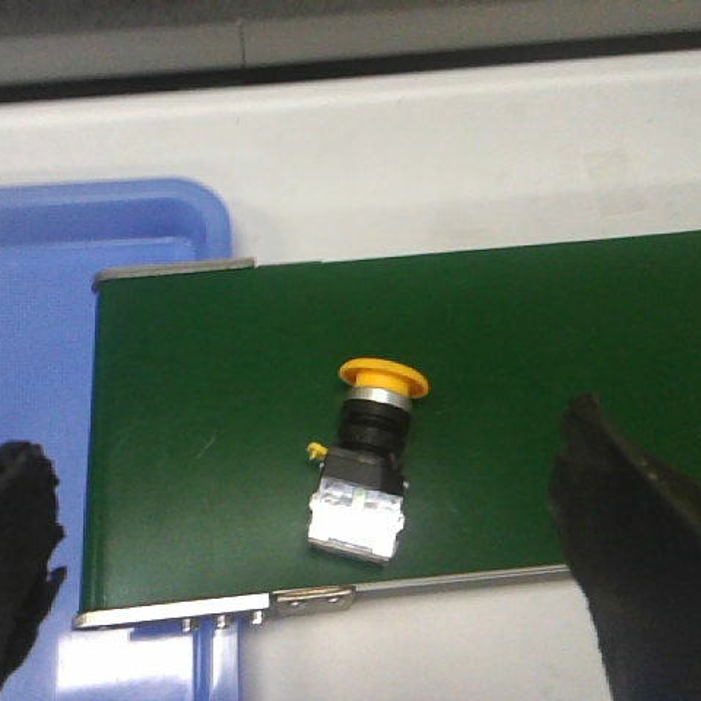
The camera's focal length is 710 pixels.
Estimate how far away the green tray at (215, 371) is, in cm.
31.5
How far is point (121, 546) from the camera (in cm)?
29.0
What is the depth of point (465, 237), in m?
0.421
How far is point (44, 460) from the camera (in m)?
0.097
